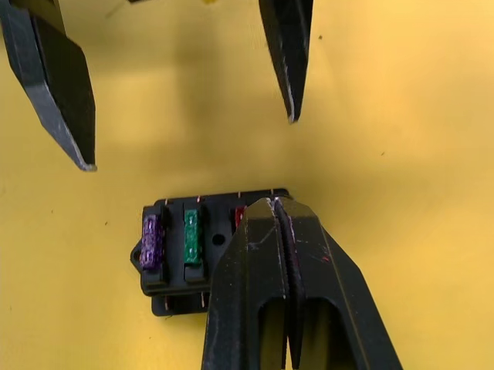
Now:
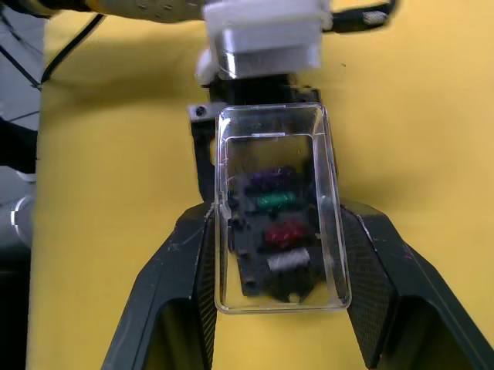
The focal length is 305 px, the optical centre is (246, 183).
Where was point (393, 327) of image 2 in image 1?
on the gripper
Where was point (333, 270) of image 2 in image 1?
on the gripper
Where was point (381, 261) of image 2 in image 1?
on the gripper
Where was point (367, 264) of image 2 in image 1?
on the gripper
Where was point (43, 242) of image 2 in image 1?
out of view
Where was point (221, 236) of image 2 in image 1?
on the gripper
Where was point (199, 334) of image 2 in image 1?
on the gripper
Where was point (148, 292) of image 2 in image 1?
on the gripper
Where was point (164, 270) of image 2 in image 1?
on the gripper
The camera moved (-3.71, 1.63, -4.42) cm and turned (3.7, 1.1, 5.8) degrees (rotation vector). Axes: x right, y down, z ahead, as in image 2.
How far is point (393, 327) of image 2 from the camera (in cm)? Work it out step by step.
Same point in image 1: it moves with the camera, so can't triangulate
Depth by eye ~ 6.1 cm
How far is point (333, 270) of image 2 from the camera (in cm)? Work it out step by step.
Same point in image 1: it moves with the camera, so can't triangulate
Depth by eye ~ 8.8 cm
